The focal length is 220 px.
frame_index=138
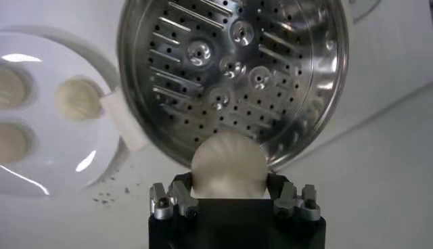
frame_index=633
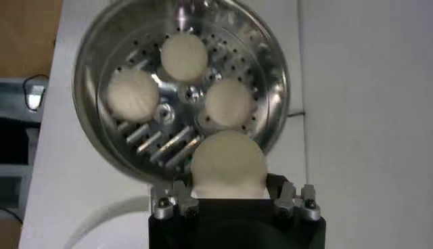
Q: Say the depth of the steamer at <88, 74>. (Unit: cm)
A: 30 centimetres.
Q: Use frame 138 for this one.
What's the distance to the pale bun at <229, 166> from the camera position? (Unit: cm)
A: 23 centimetres.
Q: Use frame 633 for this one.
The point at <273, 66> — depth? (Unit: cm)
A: 34 centimetres.
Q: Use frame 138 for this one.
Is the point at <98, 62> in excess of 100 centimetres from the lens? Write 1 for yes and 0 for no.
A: 0
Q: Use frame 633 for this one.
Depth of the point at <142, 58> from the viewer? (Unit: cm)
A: 37 centimetres.
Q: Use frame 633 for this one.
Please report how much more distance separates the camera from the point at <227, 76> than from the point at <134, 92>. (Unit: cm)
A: 7 centimetres.
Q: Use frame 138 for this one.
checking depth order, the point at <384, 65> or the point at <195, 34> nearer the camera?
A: The point at <195, 34>.
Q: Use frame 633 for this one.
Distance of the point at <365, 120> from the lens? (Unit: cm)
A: 37 centimetres.
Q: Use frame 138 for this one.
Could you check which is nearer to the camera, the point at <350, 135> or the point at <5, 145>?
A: The point at <5, 145>.
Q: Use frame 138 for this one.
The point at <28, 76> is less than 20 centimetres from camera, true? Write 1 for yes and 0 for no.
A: 0
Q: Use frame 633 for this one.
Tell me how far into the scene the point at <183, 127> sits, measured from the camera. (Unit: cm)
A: 36 centimetres.
